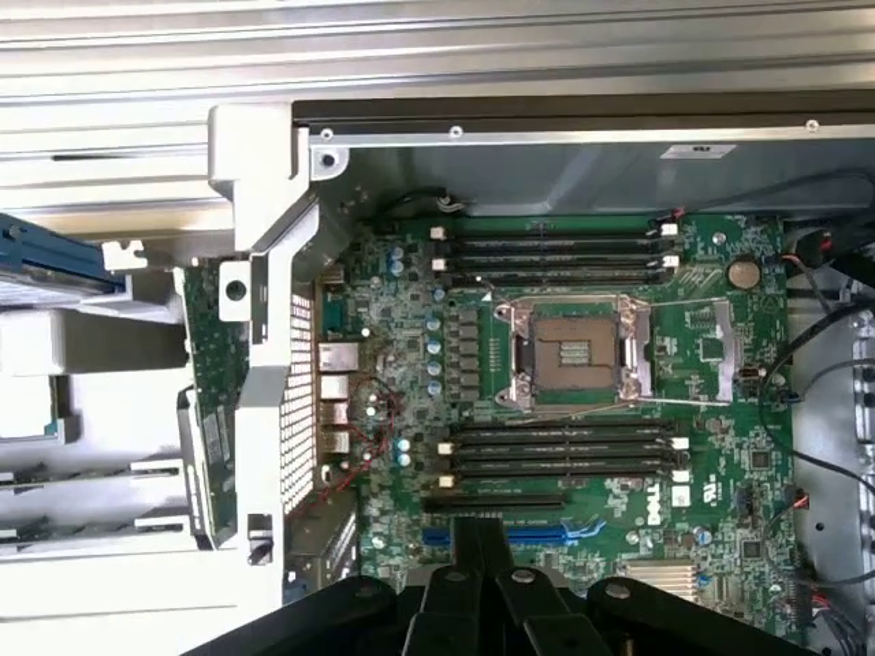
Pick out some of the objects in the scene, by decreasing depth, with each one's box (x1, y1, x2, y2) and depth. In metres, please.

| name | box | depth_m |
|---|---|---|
| green expansion card | [323, 215, 801, 641] | 0.352 |
| blue plastic part | [422, 519, 607, 547] | 0.342 |
| black cable | [373, 186, 454, 219] | 0.313 |
| green expansion card | [175, 260, 249, 549] | 0.309 |
| black cable | [681, 168, 875, 215] | 0.271 |
| blue plastic part | [0, 213, 124, 292] | 0.257 |

